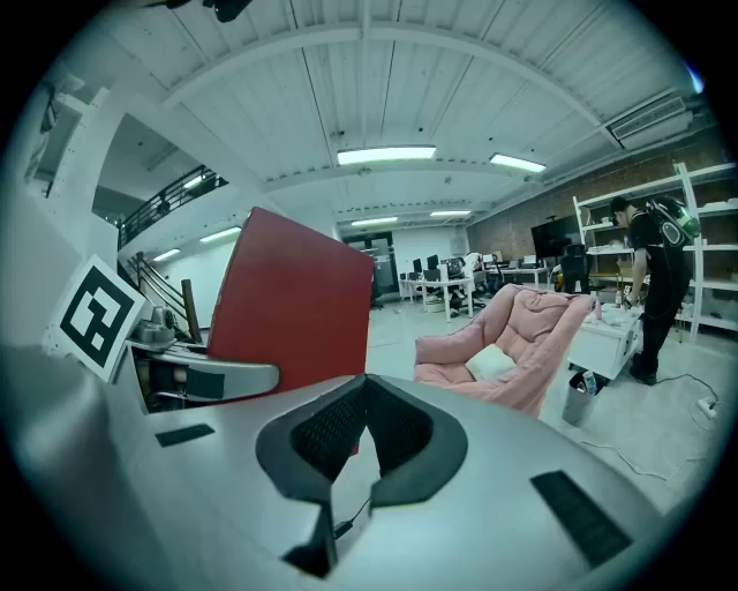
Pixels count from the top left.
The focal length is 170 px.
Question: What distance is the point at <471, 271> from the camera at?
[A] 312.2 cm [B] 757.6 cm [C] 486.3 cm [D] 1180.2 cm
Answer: A

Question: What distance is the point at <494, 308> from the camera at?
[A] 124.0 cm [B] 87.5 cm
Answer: B

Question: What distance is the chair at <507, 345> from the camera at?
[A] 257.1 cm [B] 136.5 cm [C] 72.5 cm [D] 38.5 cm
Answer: C

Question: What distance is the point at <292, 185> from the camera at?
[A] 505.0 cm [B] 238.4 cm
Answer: B

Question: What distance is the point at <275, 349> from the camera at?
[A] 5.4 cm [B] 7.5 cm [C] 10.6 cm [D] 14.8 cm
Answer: D

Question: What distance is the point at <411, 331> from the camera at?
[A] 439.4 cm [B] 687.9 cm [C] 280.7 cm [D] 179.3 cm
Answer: C

